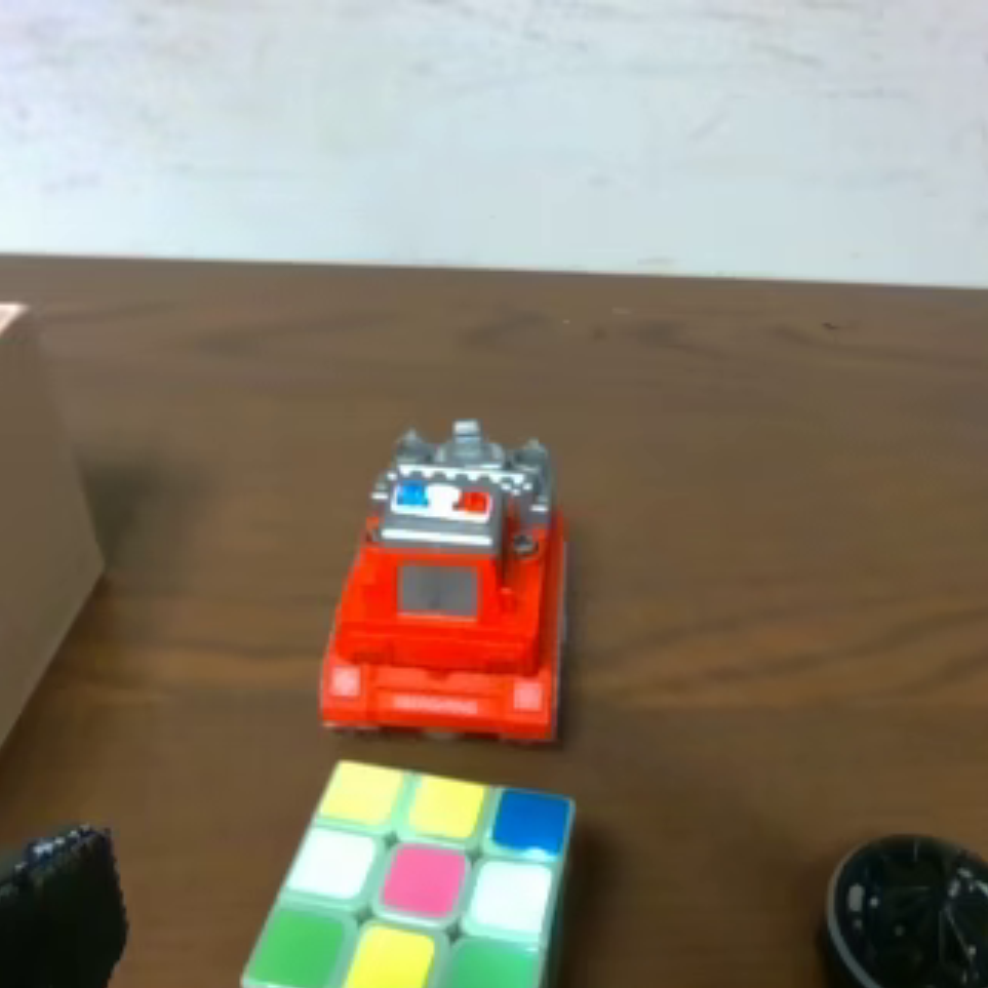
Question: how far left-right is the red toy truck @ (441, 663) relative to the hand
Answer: 1.6 inches to the left

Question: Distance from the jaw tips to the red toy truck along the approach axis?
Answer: About 6.9 inches

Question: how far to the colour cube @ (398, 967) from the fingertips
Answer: About 4.3 inches

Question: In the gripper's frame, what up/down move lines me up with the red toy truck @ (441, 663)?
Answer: 3.1 inches down

